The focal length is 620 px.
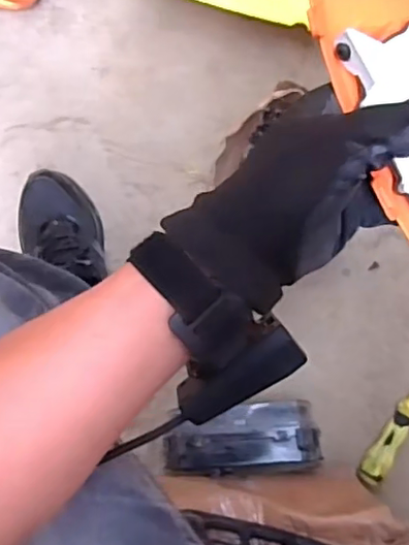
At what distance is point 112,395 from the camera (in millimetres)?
277

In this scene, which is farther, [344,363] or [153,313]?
[344,363]

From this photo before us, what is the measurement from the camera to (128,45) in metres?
0.802

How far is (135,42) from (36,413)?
0.647 meters

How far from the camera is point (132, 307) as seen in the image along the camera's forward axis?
0.926ft

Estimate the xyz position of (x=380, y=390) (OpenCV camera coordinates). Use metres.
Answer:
(0.222, 0.148, 0.781)

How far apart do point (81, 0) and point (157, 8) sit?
0.102 m

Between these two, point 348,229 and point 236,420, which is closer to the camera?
point 348,229

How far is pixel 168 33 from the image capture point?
2.616 ft

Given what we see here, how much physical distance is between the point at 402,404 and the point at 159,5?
596mm

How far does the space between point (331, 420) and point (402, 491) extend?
0.395 feet

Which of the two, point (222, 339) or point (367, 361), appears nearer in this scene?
point (222, 339)

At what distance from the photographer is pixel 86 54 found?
80.6 centimetres

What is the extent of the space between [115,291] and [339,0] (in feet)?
0.584

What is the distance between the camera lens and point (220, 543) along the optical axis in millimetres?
614

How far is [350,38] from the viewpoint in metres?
0.287

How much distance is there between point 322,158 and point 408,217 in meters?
0.070

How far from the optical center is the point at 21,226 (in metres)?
0.782

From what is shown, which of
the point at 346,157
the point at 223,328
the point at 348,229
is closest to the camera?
the point at 346,157

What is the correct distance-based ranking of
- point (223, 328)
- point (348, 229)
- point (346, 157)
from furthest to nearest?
point (348, 229) > point (223, 328) > point (346, 157)

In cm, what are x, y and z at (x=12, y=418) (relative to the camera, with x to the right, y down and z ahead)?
(-8.1, 6.1, 26.3)

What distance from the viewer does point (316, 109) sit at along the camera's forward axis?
0.299 m

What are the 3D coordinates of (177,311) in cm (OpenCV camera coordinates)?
(-1.2, 1.8, 28.4)
